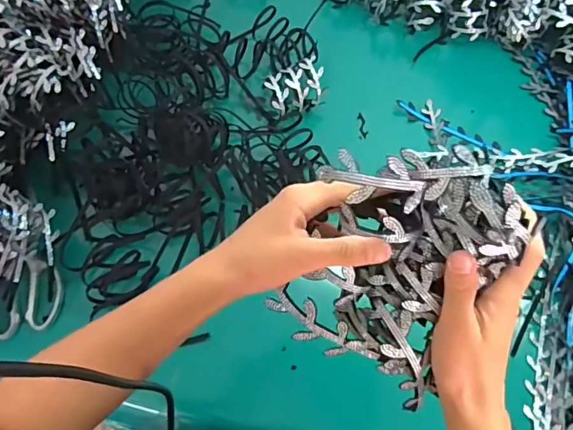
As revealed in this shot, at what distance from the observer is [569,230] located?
24.77 inches

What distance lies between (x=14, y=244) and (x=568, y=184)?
737 mm

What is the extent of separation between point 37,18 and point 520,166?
29.16 inches

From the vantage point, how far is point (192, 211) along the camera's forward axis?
63.5cm

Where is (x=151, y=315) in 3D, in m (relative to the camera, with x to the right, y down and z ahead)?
(-0.090, 0.067, 0.313)

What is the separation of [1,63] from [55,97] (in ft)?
0.27

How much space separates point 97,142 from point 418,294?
519 millimetres

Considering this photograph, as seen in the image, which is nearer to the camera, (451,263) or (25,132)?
(451,263)

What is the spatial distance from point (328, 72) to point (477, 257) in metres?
0.68

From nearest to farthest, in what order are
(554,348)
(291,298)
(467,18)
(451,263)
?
(451,263) < (291,298) < (554,348) < (467,18)

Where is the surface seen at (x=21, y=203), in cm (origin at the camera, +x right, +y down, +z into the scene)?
(-32.1, -1.4, 57.2)

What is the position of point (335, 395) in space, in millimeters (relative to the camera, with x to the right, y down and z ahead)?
(81, 296, 759)

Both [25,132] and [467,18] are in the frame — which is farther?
[467,18]

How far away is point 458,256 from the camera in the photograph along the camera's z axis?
0.876 ft

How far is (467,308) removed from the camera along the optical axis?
10.90 inches

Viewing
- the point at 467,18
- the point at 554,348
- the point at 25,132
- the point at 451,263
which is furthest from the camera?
the point at 467,18

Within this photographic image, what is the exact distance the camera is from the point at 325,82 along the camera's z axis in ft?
2.88

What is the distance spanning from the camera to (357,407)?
74.0 centimetres

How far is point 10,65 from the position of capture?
58.8 cm

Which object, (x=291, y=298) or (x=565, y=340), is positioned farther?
(x=565, y=340)

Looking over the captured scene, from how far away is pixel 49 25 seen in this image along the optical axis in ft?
2.23

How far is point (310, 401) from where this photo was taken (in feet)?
2.53

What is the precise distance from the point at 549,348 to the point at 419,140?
33.8cm
